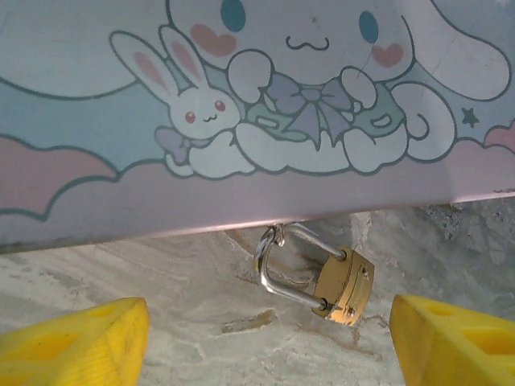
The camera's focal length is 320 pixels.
Query: Which direction, left or right, would you tug the small brass padlock seen at column 346, row 286 to get it farther from the middle of the image?
Result: Right
Query: Which side of centre would the small brass padlock seen at column 346, row 286 appear on in a copy of this photo wrongly mirrored left-to-right twice, right or left?
Result: Right
